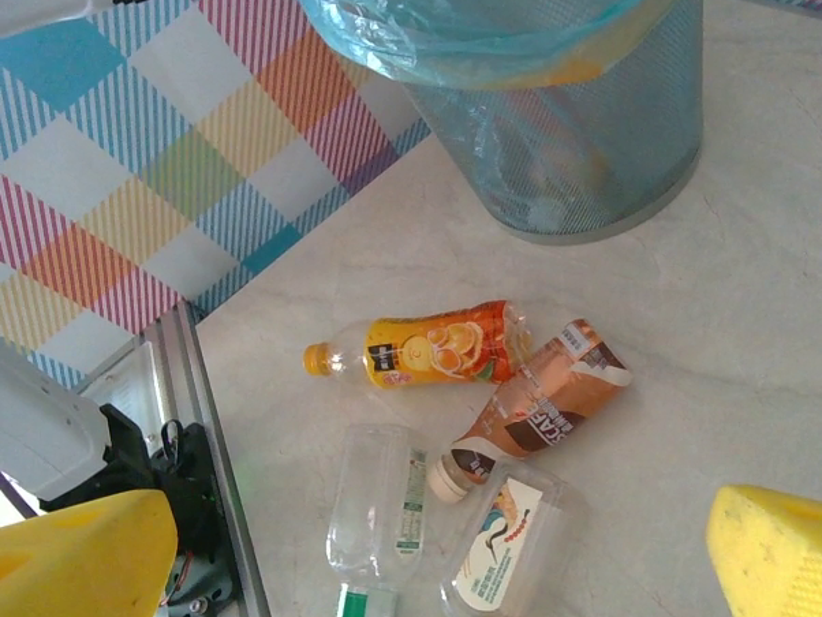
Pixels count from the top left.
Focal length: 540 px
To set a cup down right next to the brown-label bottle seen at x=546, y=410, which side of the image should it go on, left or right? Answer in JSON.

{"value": "right"}

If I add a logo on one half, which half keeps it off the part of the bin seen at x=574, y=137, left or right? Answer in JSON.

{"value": "left"}

